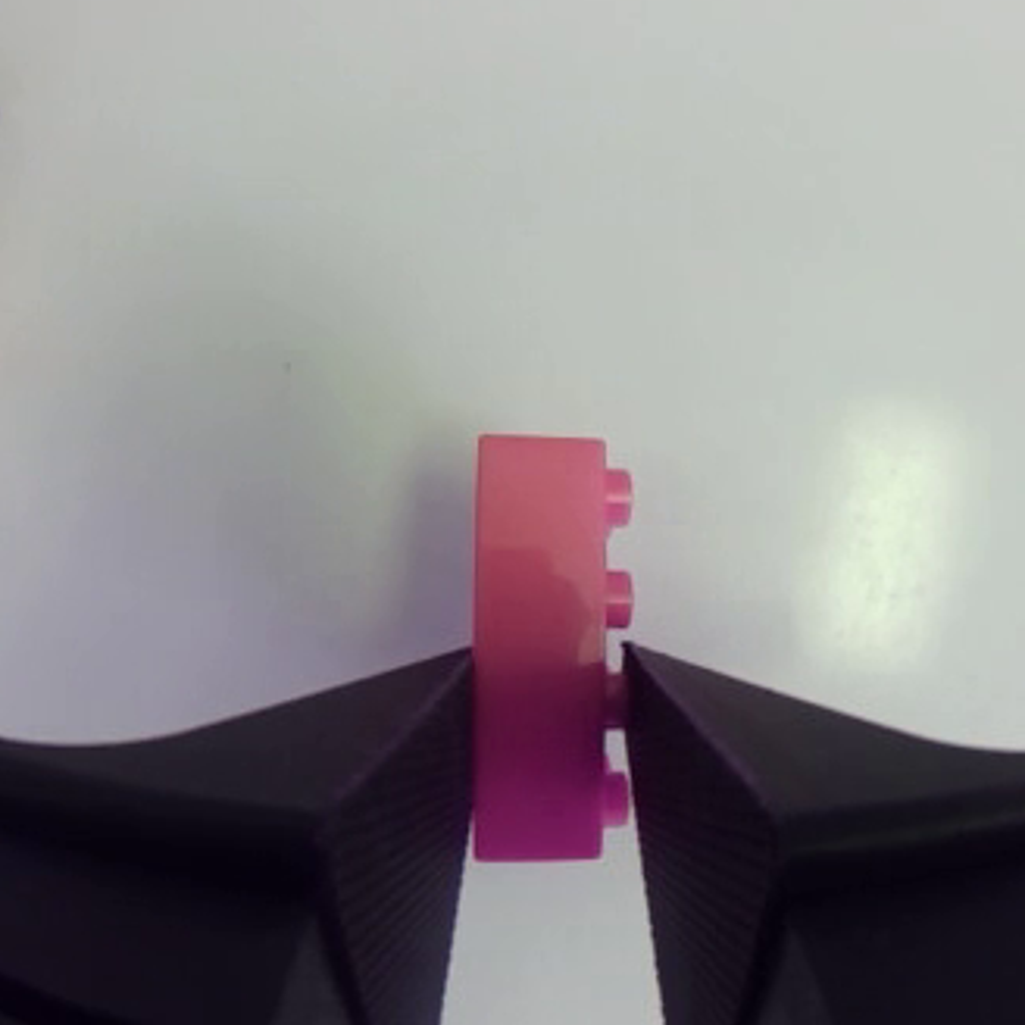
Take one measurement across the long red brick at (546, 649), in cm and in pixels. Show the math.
True size ≈ 2.3 cm
Endpoints: (473, 649), (607, 649)
Size in the image = 607 − 473 = 134 px
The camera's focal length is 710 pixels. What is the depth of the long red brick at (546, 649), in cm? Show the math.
Distance from the camera = focal length × true size ÷ size in the image = 710 × 2.3 ÷ 134 = 12.2 cm
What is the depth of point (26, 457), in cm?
15.5
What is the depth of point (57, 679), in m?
0.152
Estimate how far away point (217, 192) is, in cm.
15.6
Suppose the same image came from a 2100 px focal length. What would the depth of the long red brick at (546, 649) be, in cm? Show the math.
Distance from the camera = focal length × true size ÷ size in the image = 2100 × 2.3 ÷ 134 = 36.0 cm
